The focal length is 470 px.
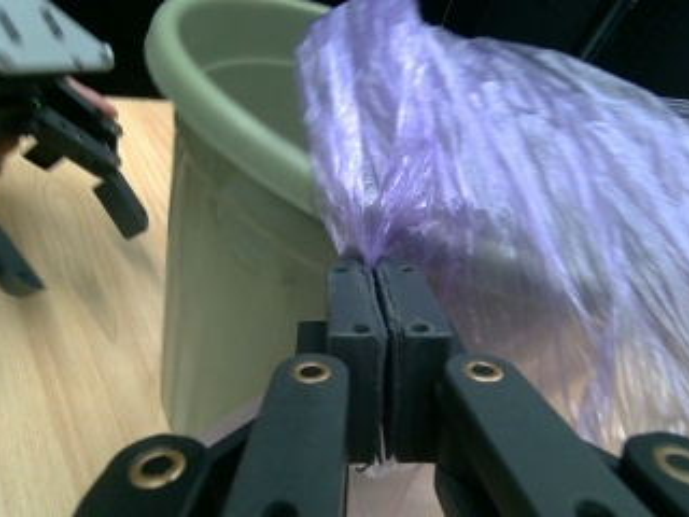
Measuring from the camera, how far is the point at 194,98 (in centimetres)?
12.1

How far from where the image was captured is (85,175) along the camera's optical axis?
38.4cm

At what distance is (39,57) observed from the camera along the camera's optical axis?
0.678 ft

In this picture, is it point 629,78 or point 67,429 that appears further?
point 629,78

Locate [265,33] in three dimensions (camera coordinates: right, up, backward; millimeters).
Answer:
(-39, 110, -227)

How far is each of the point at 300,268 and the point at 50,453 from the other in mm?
179

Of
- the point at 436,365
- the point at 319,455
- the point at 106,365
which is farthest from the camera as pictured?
the point at 106,365

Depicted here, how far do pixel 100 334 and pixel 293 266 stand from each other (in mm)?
200

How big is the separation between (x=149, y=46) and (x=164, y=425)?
195mm

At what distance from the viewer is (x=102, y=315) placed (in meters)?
0.289

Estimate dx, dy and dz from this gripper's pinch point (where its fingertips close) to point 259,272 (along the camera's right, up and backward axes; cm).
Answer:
(-3.2, 0.2, -3.6)

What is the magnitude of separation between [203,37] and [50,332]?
193 mm

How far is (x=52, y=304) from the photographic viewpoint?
0.925 feet

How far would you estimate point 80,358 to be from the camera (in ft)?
0.862

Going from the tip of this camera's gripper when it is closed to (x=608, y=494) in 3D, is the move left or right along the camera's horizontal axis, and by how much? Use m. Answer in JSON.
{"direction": "right", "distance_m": 0.022}

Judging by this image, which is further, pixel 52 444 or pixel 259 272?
pixel 52 444

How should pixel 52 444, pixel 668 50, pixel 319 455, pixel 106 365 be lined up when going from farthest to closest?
pixel 668 50, pixel 106 365, pixel 52 444, pixel 319 455

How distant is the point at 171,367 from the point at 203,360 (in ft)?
0.151

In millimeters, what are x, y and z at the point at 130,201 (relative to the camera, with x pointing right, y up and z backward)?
(-136, 36, -291)

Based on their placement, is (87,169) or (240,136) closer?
(240,136)

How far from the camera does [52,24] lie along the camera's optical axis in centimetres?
21.6

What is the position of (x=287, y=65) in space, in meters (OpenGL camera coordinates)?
(-0.030, 0.101, -0.245)

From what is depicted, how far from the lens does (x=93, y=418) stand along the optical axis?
24.0 centimetres

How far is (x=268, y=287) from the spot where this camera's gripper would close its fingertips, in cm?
4.7

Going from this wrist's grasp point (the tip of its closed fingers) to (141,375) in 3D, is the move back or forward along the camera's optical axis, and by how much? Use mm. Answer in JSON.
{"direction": "forward", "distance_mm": 157}

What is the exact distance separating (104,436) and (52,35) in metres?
0.199

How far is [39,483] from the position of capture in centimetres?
21.0
